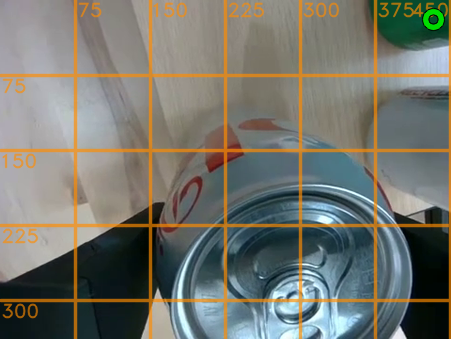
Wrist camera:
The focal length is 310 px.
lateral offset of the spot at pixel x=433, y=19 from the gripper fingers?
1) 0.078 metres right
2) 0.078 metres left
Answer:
1)
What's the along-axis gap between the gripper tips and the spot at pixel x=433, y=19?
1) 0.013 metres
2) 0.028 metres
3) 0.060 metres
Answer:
3)
